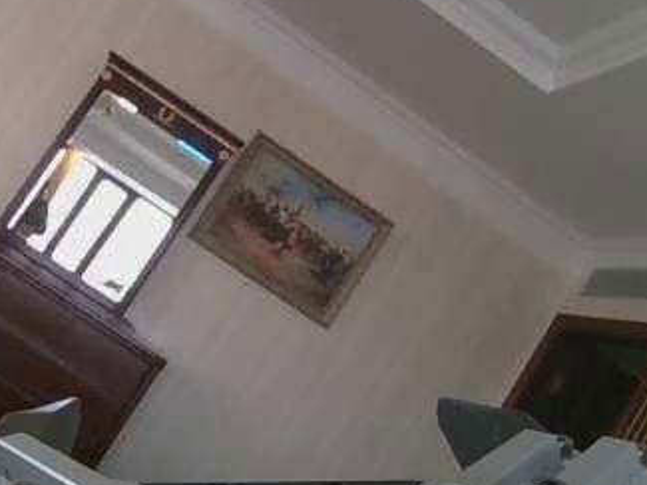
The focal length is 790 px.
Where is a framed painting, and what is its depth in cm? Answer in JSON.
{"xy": [301, 235], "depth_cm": 376.4}
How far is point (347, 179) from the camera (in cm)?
382.2
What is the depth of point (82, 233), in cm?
358.5
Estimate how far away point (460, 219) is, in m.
3.90
